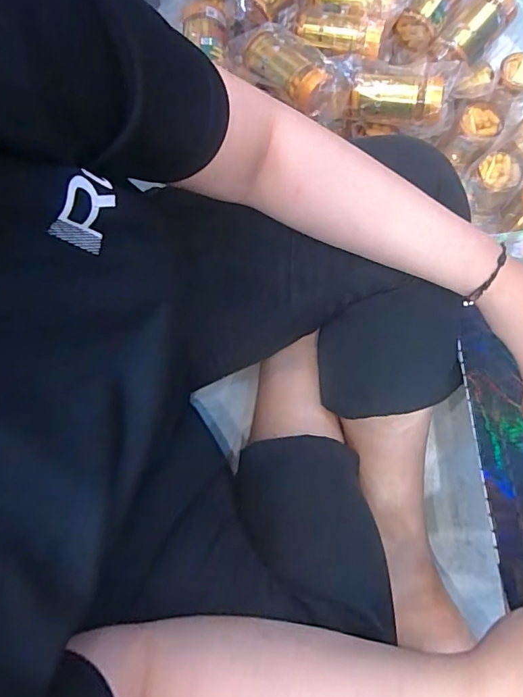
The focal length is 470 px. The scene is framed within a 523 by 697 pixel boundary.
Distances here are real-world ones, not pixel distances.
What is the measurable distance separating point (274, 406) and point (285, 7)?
1.520 ft

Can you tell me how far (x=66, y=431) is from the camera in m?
0.271

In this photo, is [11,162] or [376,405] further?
[376,405]

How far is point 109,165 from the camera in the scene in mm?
235

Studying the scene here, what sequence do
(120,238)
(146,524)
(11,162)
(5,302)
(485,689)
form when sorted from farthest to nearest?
(146,524) > (485,689) > (120,238) > (5,302) > (11,162)

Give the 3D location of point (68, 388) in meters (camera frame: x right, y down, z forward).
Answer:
(-0.094, 0.015, 0.266)

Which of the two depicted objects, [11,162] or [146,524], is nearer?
[11,162]

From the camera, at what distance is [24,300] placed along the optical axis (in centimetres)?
23.0

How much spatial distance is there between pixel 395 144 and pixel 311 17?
0.216m

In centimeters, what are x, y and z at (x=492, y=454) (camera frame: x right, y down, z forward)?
(20.9, 9.0, 41.9)

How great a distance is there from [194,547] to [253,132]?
0.332m

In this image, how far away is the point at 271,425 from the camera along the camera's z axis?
0.506 meters

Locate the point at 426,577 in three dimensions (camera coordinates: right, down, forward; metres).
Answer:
(0.169, 0.217, 0.501)

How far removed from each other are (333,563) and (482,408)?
0.185 meters

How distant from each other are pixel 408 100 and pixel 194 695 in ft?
1.716

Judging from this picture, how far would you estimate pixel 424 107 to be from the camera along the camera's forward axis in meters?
0.449

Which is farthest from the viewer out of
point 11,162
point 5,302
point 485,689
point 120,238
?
point 485,689

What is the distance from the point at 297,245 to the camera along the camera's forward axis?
1.305ft

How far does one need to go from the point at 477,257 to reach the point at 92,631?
1.195ft

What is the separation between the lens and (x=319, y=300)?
0.440 metres

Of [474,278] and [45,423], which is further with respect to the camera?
[474,278]

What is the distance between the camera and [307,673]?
0.340 m

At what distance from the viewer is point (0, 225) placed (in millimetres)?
201
